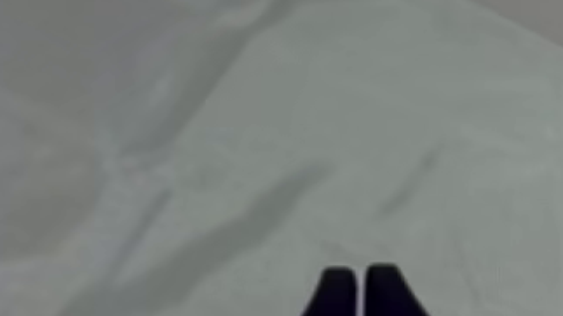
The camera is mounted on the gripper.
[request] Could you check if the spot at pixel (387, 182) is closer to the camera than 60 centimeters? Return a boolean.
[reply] True
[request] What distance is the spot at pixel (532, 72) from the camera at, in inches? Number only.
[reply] 23.2
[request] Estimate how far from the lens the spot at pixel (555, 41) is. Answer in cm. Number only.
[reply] 64.1
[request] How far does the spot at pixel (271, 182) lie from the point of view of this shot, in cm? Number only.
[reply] 40.7
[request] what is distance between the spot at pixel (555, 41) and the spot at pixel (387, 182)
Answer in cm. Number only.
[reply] 32.6
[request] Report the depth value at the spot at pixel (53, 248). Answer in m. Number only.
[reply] 0.333
